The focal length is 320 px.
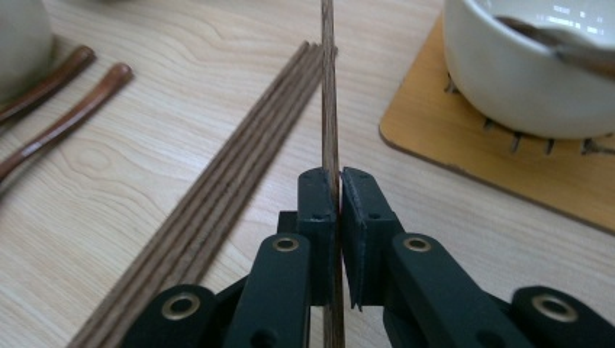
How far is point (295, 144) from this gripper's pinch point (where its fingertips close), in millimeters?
72

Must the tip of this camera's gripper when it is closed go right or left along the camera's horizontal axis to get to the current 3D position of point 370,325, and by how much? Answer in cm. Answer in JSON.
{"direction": "right", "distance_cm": 1.8}

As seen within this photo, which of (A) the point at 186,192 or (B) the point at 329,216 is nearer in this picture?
(B) the point at 329,216

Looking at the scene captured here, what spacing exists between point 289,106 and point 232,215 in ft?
0.238

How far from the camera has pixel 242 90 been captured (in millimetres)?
203

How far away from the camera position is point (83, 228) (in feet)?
0.546

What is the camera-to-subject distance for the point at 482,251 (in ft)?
0.466

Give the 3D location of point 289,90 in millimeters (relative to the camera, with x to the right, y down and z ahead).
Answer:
(-11, -51, 194)

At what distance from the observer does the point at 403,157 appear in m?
0.169

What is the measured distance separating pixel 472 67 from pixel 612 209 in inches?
3.67

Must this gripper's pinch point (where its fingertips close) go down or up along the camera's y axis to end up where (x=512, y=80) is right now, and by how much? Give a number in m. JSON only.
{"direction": "up", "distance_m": 0.043}

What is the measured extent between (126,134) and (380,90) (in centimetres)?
15.9

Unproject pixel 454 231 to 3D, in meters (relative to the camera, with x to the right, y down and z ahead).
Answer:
(0.070, 0.027, 0.148)

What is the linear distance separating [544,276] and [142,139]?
22.0cm

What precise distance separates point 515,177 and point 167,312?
0.534 ft

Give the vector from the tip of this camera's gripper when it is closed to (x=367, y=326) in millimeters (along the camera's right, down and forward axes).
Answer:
(17, 57, 18)

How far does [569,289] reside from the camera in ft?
0.432

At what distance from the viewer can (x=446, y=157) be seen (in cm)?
16.3

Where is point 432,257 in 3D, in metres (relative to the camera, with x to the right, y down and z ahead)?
(0.027, 0.018, 0.066)

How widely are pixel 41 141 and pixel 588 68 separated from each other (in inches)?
10.31

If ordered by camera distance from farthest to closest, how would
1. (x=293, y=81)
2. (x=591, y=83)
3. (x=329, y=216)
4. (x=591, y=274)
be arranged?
(x=293, y=81) → (x=591, y=274) → (x=591, y=83) → (x=329, y=216)

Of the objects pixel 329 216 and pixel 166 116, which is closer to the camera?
pixel 329 216

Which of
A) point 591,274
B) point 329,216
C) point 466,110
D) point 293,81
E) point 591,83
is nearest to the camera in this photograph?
point 329,216

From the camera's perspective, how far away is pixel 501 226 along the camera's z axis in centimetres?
14.7

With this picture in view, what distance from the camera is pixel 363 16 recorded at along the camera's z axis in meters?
0.227

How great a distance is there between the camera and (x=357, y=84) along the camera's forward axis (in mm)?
196

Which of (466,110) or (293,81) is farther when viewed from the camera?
(293,81)
